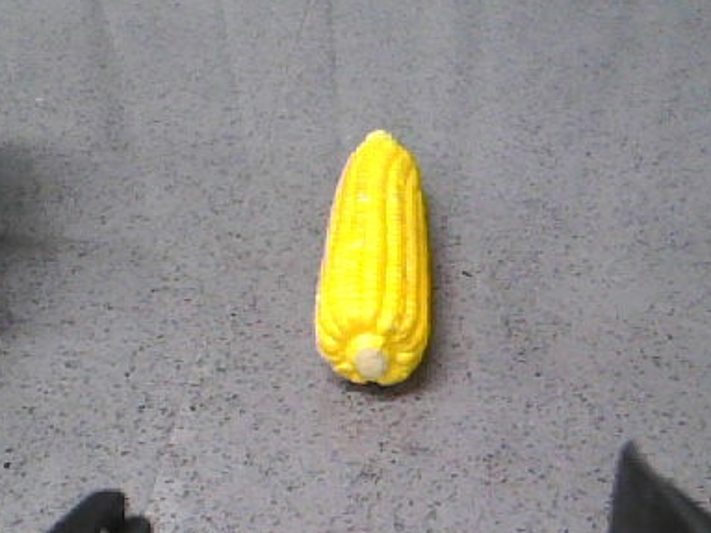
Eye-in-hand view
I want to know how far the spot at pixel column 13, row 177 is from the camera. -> Seen from the camera, the spot at pixel column 13, row 177 lies at a depth of 21.0in.
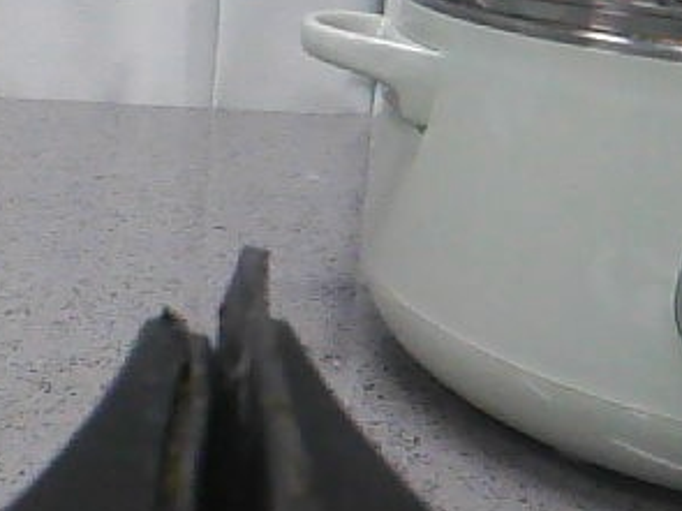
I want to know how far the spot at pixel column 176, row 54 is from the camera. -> Seen from the camera, the spot at pixel column 176, row 54 lies at a depth of 30.2in.
